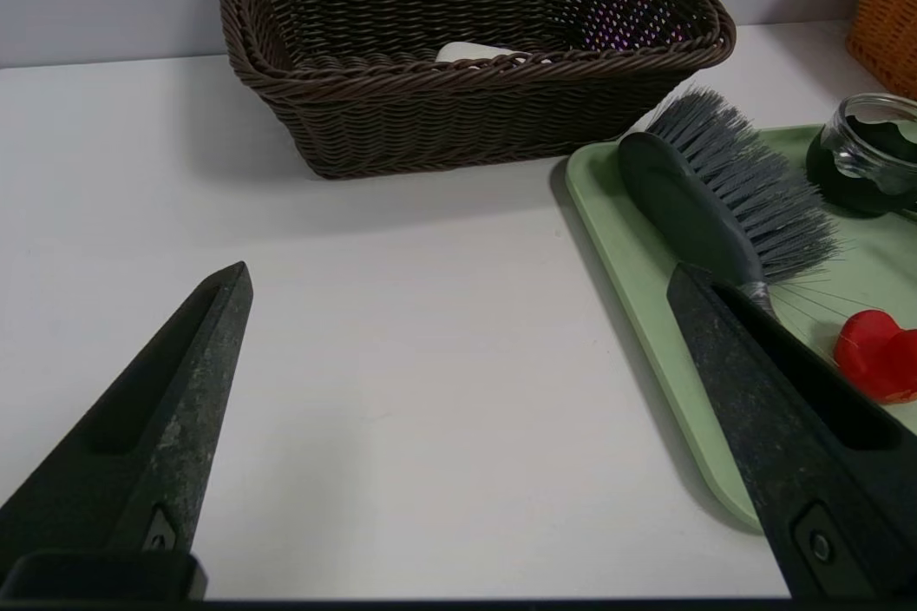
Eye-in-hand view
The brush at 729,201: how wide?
About 9.0 cm across.

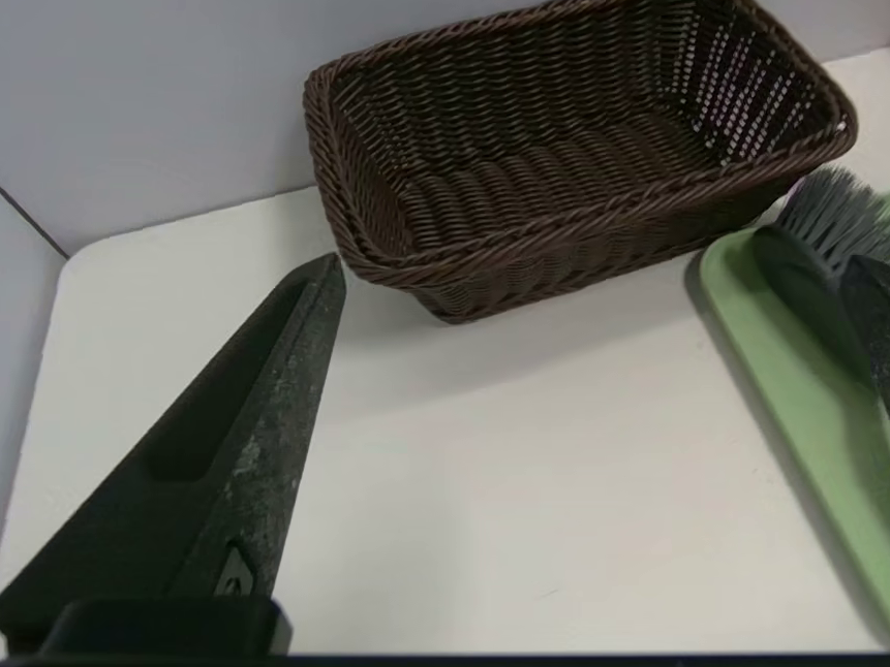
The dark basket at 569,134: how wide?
About 19.4 cm across.

